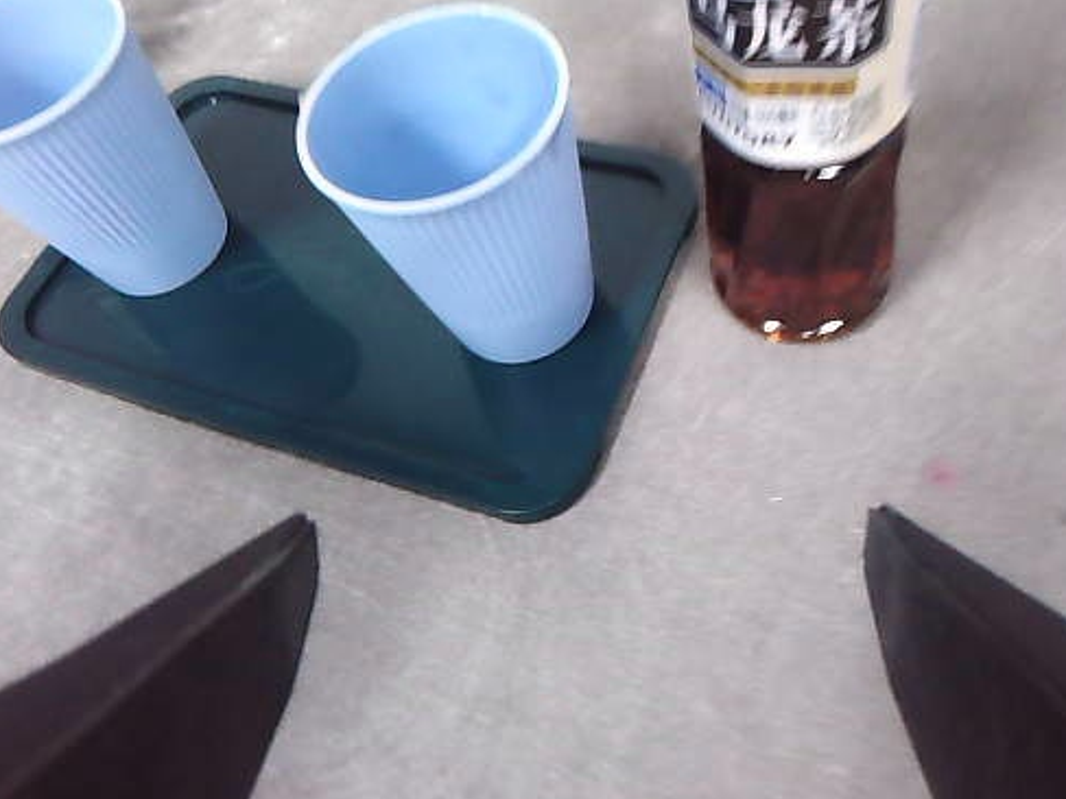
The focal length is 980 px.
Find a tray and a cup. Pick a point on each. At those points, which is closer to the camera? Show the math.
Tray: pixel (298, 348), depth ≈ 38.3 cm
Cup: pixel (437, 136), depth ≈ 34.0 cm
Comparison: 34.0 < 38.3
Answer: cup
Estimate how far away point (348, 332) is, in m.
0.38
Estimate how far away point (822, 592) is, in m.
0.30
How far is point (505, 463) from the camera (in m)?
0.34
